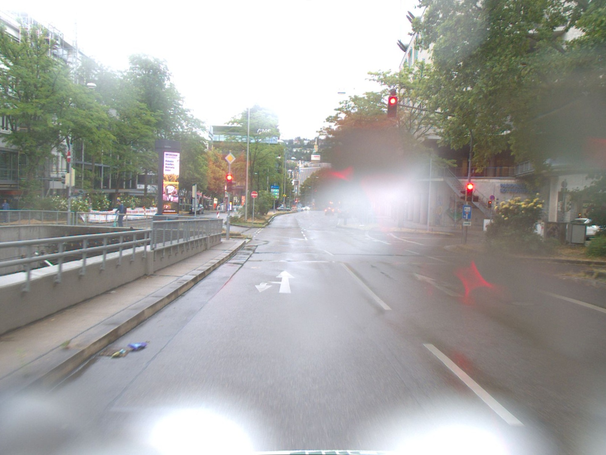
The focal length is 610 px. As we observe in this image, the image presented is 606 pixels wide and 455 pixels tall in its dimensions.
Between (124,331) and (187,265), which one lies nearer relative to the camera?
(124,331)

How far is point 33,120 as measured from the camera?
141 ft

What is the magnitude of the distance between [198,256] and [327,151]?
4624 cm

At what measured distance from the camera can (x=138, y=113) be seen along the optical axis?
70161 millimetres

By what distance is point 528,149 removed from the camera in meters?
31.6

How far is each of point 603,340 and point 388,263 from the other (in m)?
12.0

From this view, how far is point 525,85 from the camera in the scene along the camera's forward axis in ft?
95.9

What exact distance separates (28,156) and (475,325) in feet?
141

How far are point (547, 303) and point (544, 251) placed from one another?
1277cm

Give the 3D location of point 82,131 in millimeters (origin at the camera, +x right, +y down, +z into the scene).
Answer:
(-16671, -6917, 46374)

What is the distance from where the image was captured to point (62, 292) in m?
8.41

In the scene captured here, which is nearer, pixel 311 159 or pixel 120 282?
pixel 120 282

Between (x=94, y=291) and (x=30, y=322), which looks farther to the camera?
(x=94, y=291)

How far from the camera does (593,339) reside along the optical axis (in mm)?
8189

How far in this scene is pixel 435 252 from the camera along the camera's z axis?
86.0ft

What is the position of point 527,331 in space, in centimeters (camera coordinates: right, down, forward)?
(319, 141, 867)

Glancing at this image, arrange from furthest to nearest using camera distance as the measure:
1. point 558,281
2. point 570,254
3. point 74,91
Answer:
1. point 74,91
2. point 570,254
3. point 558,281

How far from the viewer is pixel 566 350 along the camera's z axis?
297 inches

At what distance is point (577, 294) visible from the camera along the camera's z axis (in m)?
13.0

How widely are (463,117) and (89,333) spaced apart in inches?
889

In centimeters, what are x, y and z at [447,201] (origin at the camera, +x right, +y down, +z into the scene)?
(1504, -256, 6357)

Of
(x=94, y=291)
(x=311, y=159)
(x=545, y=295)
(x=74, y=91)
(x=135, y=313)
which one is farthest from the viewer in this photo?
(x=311, y=159)

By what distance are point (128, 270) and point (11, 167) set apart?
46832 millimetres
